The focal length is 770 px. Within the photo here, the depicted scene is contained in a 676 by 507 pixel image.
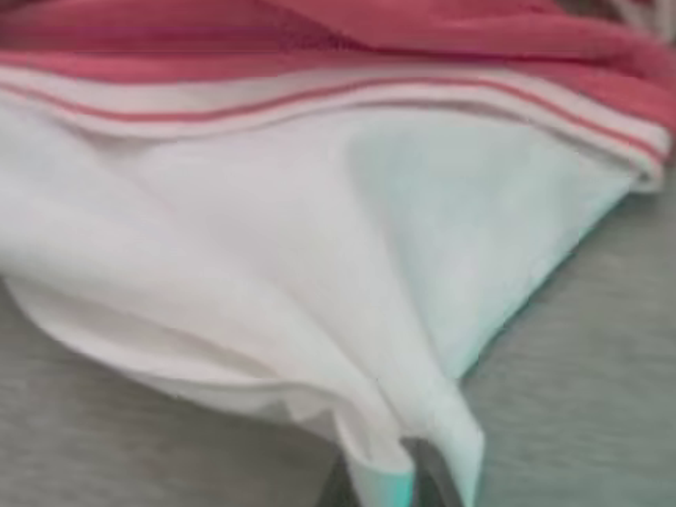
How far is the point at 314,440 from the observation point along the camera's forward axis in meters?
0.113

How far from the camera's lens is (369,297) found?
0.116m

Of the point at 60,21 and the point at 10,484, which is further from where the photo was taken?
the point at 60,21

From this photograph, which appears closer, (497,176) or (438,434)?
(438,434)

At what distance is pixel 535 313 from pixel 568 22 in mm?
60

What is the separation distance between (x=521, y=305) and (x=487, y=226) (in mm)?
15

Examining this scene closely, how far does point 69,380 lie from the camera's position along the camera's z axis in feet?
0.411

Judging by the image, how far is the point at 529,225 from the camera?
13.5 centimetres

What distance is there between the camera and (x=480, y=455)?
0.103m

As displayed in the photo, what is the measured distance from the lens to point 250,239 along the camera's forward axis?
12.7cm

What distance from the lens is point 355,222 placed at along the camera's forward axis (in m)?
0.125

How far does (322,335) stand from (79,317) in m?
0.042

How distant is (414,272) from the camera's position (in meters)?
0.125

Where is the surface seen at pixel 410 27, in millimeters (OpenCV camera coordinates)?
(14, -42, 156)

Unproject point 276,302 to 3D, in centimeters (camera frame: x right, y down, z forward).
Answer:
(-0.9, 0.7, 11.5)

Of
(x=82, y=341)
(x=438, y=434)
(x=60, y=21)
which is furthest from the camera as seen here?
(x=60, y=21)

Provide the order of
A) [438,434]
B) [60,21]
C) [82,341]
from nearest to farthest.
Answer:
[438,434] → [82,341] → [60,21]

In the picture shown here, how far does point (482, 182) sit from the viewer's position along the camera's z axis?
13.8 cm

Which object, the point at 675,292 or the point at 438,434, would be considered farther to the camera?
the point at 675,292

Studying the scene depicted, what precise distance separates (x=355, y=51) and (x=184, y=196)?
0.050 m

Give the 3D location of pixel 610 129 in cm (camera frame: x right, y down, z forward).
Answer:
(5.0, -2.2, 14.5)

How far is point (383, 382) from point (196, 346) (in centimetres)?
3.0

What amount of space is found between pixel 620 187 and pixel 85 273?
9.3 cm
